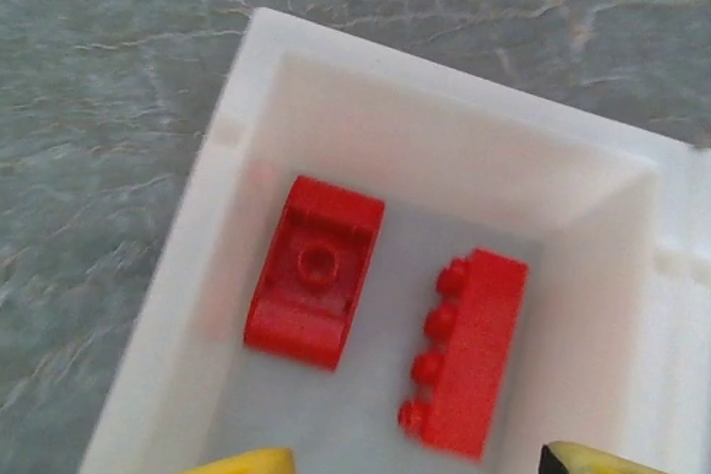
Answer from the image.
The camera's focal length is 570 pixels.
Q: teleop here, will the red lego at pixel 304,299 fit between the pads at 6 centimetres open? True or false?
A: true
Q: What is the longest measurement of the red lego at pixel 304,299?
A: 6 centimetres
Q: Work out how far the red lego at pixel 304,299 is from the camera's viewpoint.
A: 18 centimetres
